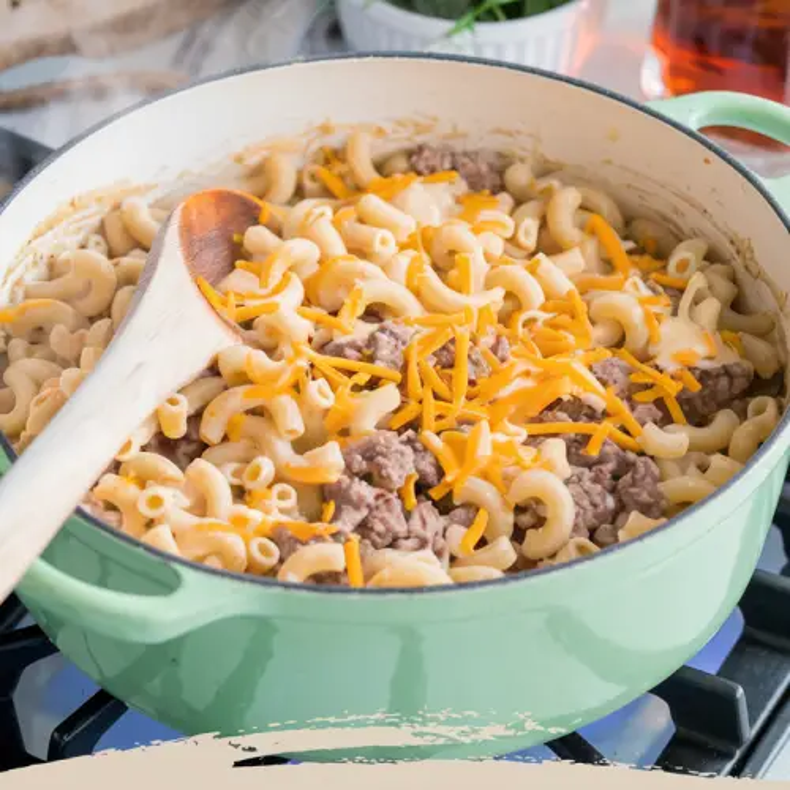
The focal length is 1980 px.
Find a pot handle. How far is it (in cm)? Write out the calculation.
Pixel: (139, 607)
Endpoints: (19, 591), (259, 610)
Size in pixels = sqrt((259 - 19)^2 + (610 - 591)^2) = 241 px
Actual size: about 7.5 cm
Depth = focal length * actual size / size in pixels = 1980 * 7.5 / 241 = 61.6 cm
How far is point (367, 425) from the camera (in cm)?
74.0
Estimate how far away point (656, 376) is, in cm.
77.5
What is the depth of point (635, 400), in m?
0.775
